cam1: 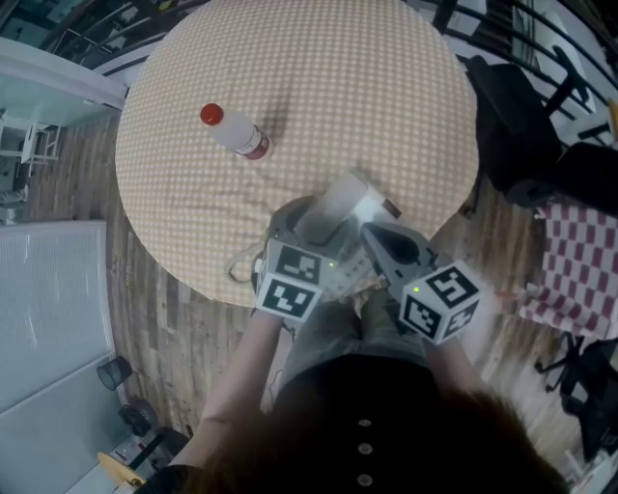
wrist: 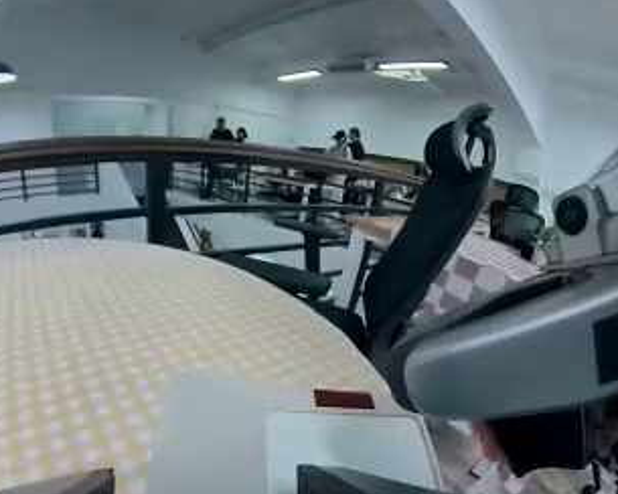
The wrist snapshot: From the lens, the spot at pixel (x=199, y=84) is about 6.1 m away.
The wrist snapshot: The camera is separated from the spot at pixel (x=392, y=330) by 0.7 m.
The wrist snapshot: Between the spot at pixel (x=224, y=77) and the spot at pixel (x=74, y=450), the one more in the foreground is the spot at pixel (x=74, y=450).
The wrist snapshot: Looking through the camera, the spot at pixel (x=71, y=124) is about 4.8 m away.
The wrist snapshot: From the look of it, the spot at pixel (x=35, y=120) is 4.2 m from the camera.
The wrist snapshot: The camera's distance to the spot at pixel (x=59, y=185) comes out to 4.8 m.
